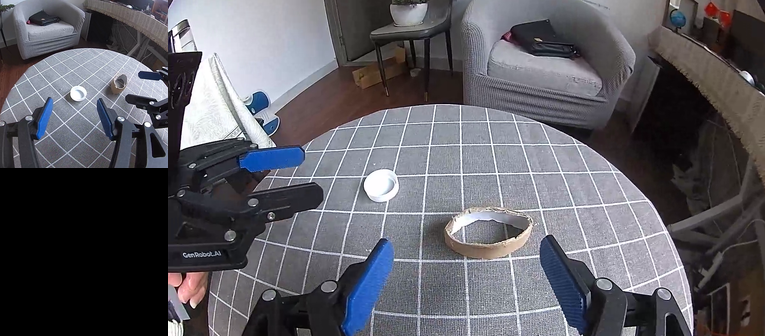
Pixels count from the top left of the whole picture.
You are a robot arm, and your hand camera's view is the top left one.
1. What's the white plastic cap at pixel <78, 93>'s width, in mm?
Roughly 32 millimeters.
